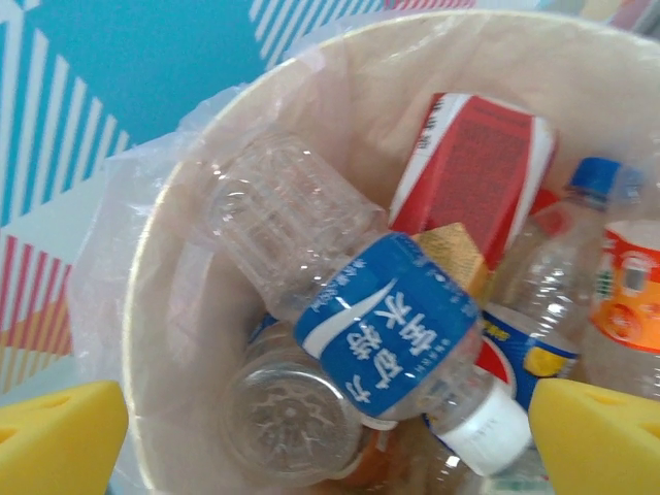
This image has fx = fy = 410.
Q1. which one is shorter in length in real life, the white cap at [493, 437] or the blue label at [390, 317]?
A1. the white cap

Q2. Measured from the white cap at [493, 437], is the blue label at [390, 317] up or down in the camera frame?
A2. up

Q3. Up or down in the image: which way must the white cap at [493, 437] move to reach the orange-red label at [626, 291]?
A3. up

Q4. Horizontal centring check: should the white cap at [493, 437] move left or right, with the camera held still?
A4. left

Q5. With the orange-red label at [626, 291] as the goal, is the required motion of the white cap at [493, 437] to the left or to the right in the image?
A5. right

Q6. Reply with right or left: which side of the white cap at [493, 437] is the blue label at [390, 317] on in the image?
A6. left

